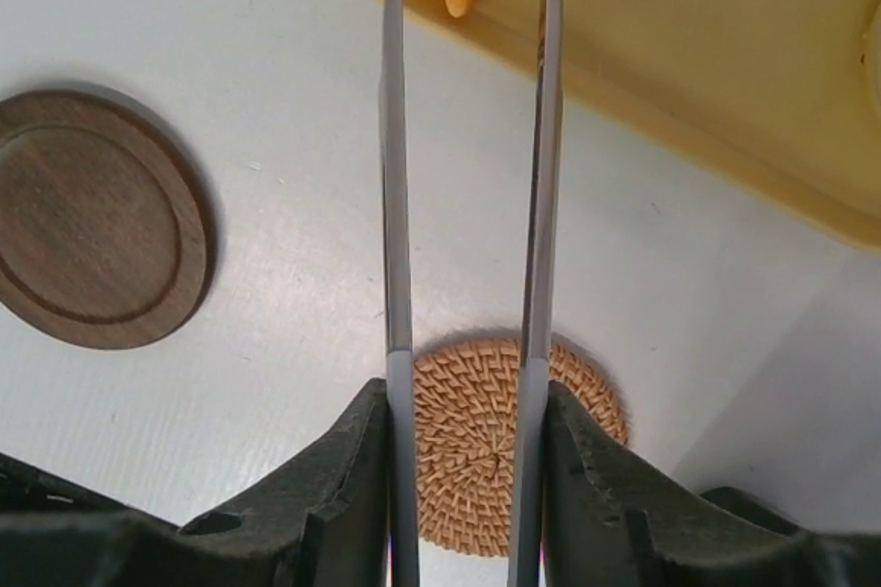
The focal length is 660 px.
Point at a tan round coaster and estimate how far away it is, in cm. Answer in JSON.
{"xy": [76, 199], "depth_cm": 21.7}
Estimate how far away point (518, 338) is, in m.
0.235
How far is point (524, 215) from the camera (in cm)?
21.8
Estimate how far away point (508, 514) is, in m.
0.260
